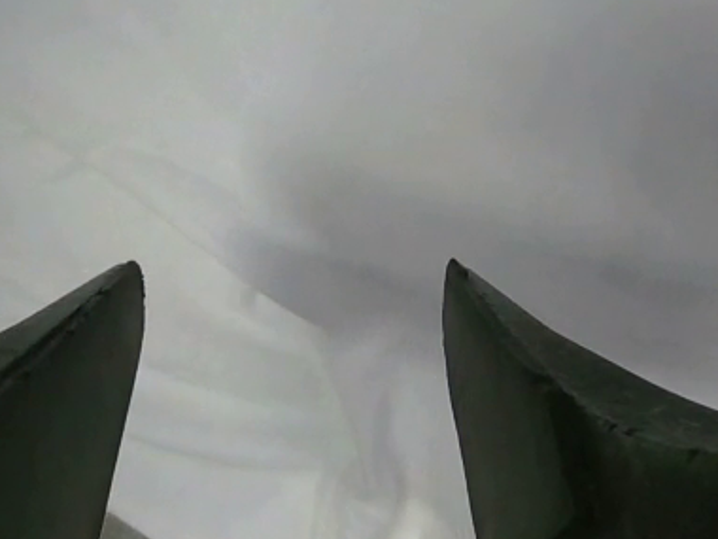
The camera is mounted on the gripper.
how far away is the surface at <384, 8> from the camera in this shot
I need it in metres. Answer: 0.175
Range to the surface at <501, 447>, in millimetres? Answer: 103
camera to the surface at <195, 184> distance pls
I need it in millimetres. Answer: 199
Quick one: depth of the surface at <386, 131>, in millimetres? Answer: 186
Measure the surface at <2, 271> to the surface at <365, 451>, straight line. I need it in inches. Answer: 4.8
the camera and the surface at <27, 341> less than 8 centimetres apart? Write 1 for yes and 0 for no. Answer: 0
